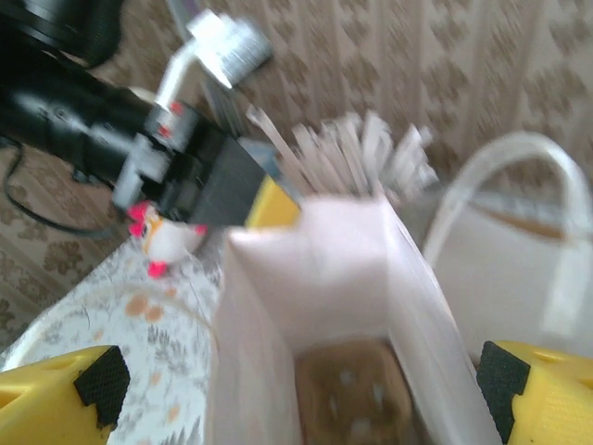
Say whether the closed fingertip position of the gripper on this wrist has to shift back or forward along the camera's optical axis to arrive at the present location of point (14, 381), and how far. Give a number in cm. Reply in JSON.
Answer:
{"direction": "back", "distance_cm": 2.2}

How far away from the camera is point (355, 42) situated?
577 millimetres

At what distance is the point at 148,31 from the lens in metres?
0.677

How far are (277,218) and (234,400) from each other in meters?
0.117

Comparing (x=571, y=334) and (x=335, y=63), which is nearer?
(x=571, y=334)

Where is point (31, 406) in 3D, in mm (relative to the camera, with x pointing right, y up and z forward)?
(-47, -32, 63)

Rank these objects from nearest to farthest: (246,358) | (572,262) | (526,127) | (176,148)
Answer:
1. (176,148)
2. (246,358)
3. (572,262)
4. (526,127)

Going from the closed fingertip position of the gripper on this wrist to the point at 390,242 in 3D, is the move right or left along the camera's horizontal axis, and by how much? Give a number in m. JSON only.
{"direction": "right", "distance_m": 0.062}

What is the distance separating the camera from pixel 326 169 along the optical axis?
35.8 centimetres

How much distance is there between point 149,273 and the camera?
1.926 feet

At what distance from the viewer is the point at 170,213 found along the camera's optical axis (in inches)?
8.71

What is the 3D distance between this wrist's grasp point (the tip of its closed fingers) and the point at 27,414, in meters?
0.057

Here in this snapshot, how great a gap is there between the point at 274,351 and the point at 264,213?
0.154 metres

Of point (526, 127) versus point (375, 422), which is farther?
point (526, 127)

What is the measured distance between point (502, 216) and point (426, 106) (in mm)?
217

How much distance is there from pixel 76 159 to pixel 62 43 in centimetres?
6.3

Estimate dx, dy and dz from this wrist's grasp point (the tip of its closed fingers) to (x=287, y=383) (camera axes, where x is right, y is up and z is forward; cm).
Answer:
(-1.2, -12.0, 25.5)

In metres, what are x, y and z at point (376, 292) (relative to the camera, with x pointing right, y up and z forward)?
(0.065, -0.059, 0.303)

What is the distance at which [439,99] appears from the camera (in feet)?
1.846

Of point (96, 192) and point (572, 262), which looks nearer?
point (572, 262)

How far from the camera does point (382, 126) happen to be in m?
0.403

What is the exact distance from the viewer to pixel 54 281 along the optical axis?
0.666 meters

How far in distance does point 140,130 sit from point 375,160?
274 mm

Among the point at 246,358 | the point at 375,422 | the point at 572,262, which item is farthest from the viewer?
the point at 572,262

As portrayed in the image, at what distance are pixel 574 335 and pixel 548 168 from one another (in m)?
0.281

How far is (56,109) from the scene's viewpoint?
198 mm

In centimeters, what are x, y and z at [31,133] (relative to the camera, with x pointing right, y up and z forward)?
(-15.2, 5.0, 20.3)
